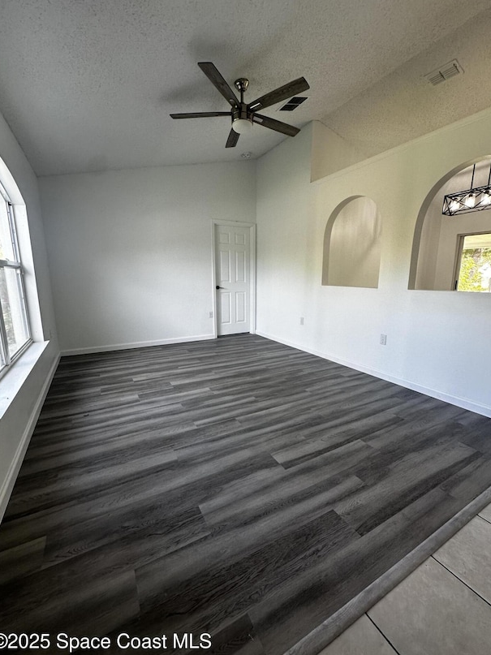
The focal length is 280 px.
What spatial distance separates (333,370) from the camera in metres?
3.68

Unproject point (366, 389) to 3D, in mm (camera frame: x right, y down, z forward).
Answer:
(1329, 674, 3090)

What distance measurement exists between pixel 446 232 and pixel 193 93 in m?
5.42

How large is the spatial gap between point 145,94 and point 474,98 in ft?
11.7

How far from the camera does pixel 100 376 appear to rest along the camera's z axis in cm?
361

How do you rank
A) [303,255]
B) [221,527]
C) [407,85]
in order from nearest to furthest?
[221,527] < [407,85] < [303,255]

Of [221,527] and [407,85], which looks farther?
[407,85]

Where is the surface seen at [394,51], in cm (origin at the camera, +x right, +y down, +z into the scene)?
(144, -267, 271)

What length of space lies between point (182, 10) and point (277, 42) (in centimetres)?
90

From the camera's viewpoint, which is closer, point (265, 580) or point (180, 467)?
point (265, 580)

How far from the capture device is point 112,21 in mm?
1837

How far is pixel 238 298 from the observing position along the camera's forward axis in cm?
570

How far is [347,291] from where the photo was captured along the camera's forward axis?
3784 millimetres

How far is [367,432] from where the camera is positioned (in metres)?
2.26

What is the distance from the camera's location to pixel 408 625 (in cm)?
104

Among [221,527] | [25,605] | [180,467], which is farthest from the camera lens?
[180,467]

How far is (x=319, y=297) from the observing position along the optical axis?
4231 millimetres

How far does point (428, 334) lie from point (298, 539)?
2456 mm

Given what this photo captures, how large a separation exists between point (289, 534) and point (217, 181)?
5216 mm

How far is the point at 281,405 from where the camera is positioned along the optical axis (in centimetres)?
274

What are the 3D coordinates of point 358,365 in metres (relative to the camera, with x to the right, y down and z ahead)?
(1.48, 0.50, 3.69)

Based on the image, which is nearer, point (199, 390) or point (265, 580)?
point (265, 580)

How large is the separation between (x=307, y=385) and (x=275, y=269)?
8.51 feet
